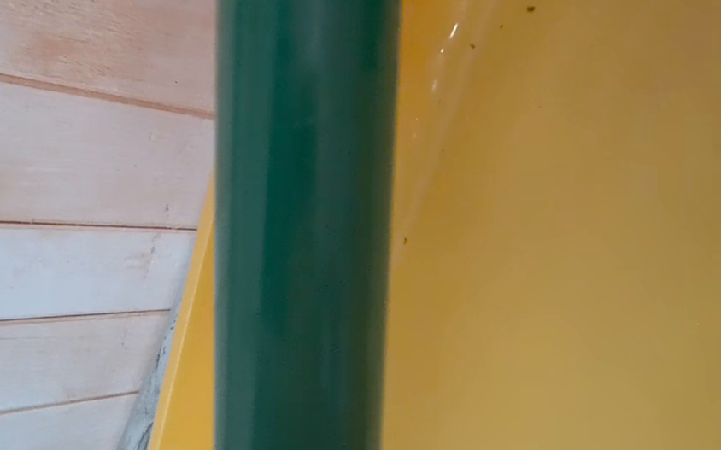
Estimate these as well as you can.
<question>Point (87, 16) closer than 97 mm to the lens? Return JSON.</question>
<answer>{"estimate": false}</answer>
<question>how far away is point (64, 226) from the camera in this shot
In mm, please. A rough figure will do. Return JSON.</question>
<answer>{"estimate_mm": 294}</answer>
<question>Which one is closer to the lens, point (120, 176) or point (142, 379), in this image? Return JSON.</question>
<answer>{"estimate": "point (120, 176)"}</answer>
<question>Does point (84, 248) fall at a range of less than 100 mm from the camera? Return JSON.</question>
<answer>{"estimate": false}</answer>
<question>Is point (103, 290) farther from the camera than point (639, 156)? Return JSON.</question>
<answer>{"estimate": true}</answer>
